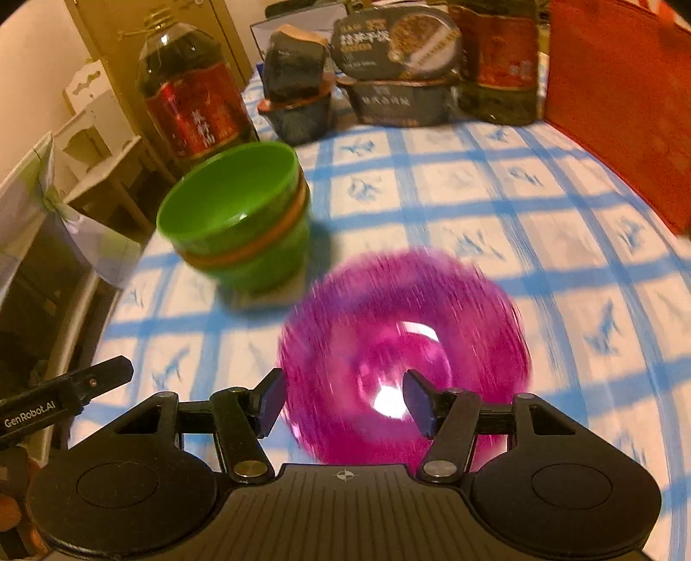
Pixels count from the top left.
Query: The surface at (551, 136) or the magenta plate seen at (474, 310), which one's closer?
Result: the magenta plate seen at (474, 310)
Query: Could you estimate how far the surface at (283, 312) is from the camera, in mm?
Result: 318 millimeters
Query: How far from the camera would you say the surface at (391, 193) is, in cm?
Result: 38.6 centimeters
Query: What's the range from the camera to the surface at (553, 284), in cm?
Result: 26.7 centimeters
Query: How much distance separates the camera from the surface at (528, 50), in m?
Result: 0.323 meters
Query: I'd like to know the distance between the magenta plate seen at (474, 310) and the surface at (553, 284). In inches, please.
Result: 4.1 inches
